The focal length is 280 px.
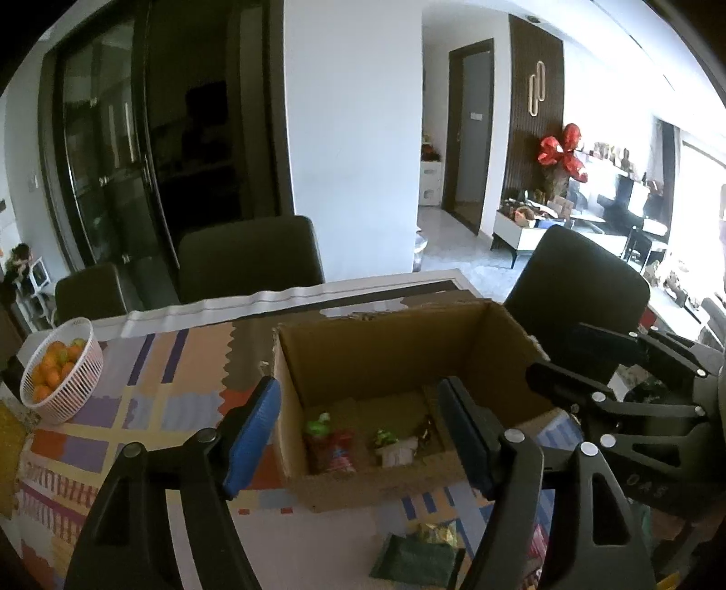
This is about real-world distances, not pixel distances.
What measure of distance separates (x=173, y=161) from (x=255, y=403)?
5.129 ft

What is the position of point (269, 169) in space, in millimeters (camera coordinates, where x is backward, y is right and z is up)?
(-1176, -434, 667)

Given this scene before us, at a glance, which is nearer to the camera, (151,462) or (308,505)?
(151,462)

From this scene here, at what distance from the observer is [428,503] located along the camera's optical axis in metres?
0.246

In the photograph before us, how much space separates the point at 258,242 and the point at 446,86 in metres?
3.289

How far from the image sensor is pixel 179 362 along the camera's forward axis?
16.17 inches

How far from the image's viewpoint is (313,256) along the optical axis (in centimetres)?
66.9

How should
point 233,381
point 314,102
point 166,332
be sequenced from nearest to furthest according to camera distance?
point 233,381
point 166,332
point 314,102

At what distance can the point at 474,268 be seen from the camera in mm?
2123

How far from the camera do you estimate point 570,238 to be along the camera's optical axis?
0.576 metres

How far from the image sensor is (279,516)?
9.21 inches

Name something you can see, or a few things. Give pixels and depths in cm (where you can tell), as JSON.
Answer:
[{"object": "dark green packet", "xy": [418, 561]}, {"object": "small white packet", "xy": [399, 454], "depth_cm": 27.4}, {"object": "red packet", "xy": [334, 454], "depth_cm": 27.3}, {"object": "open cardboard box", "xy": [372, 359], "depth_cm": 30.0}]

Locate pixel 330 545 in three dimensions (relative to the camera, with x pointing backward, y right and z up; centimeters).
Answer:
(-21.0, -3.0, -24.4)

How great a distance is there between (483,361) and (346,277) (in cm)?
121.8

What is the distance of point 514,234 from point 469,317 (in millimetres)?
2132

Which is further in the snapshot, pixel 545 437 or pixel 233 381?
pixel 233 381

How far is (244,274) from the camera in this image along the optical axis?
0.643m

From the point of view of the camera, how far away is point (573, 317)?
0.564m
